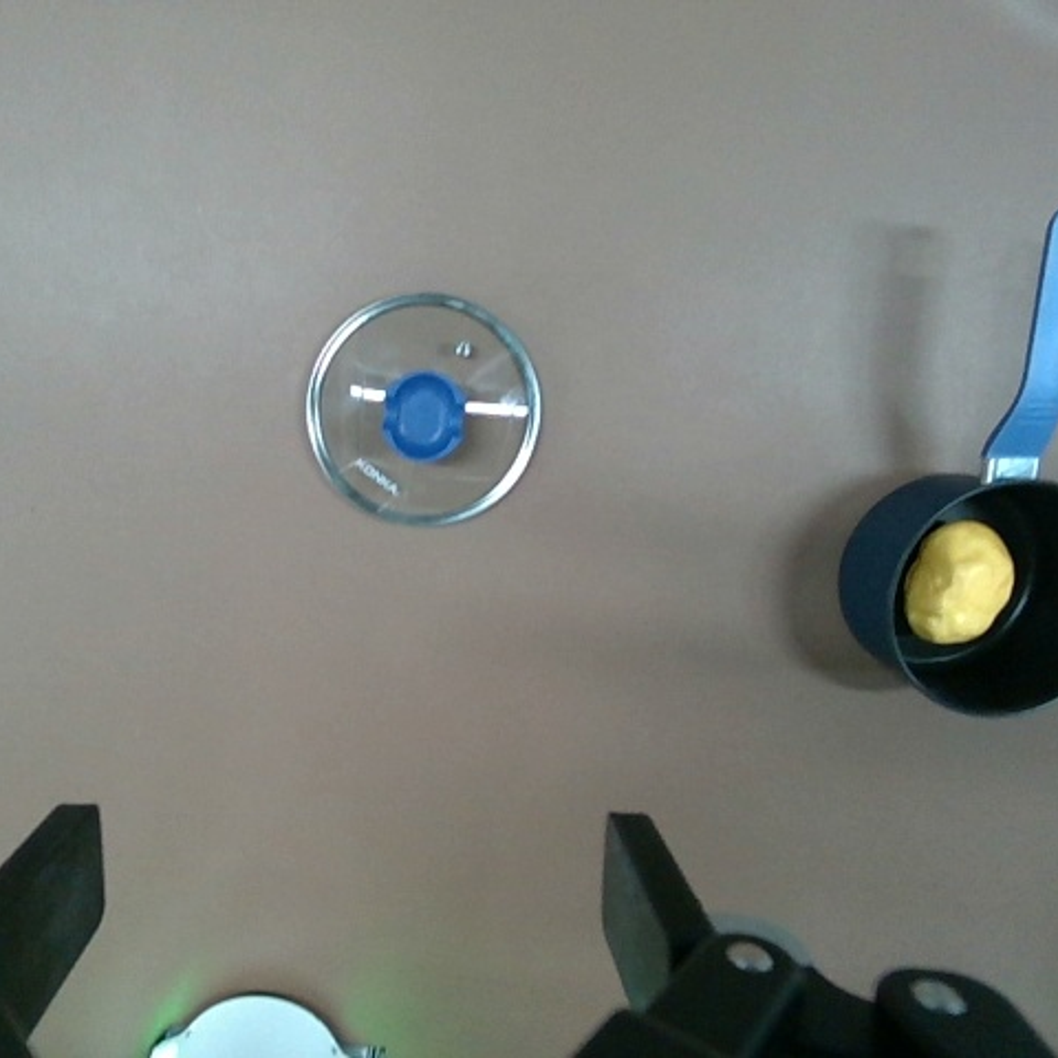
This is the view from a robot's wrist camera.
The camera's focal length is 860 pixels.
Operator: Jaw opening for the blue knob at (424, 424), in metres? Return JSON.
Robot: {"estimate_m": 0.055}
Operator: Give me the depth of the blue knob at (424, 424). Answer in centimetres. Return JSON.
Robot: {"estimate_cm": 58.9}
